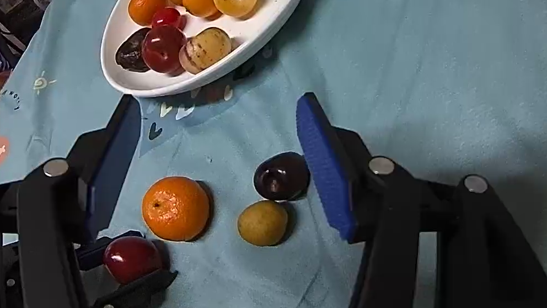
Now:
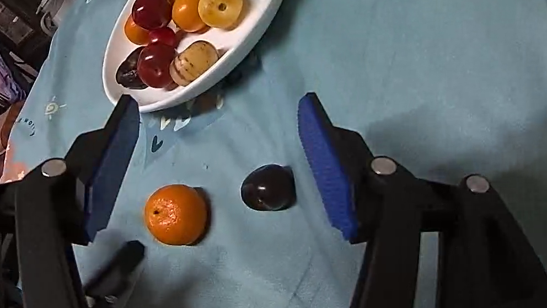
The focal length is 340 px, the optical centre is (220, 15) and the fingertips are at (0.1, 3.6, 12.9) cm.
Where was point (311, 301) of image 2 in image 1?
[320, 305]
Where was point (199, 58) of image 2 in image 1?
[212, 45]
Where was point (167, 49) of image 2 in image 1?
[176, 33]
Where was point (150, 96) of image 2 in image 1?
[151, 80]
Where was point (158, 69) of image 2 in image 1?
[165, 53]
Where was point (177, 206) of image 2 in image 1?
[180, 200]
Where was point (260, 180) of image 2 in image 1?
[274, 177]
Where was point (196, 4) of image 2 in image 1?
out of view
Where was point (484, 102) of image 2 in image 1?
[507, 115]
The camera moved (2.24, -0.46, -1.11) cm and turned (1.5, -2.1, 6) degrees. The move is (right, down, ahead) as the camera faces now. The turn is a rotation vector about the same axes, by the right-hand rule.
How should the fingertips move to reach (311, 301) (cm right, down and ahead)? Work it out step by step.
In image 1: (320, 305)
Lens distortion: too large to triangulate
Estimated depth ≈ 11.9 cm
Right of the camera ≈ 4.5 cm
Down from the camera ≈ 14.2 cm
From the fingertips = (right, down, depth) − fingertips = (4.5, 14.2, 11.9) − (0.1, 3.6, 12.9) = (4.4, 10.6, -1.0) cm
Between the fingers? no
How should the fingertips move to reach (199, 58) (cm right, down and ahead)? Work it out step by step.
In image 1: (212, 45)
Lens distortion: small
Without the rotation = (212, 45) rotated by (-1.5, 2.1, -6) degrees = (228, 54)
Disparity in x = 228 − 199 = 29 px
Pixels from centre = 228 − 220 = 8 px
Depth = (focal length × move right − pixels from centre × move ahead) / disparity = (340 × 2.24 − 8 × (-1.11)) / 29 = (761.6 − (-8.88)) / 29 = 770.48 / 29 = 26.6 cm
Right of the camera = (x − centre x) × depth / focal length = (199 − 220) × 26.6 / 340 = -1.6 cm
Down from the camera = (y − centre y) × depth / focal length = (58 − 15) × 26.6 / 340 = 3.4 cm
From the fingertips = (right, down, depth) − fingertips = (-1.6, 3.4, 26.6) − (0.1, 3.6, 12.9) = (-1.7, -0.2, 13.7) cm
Between the fingers? no
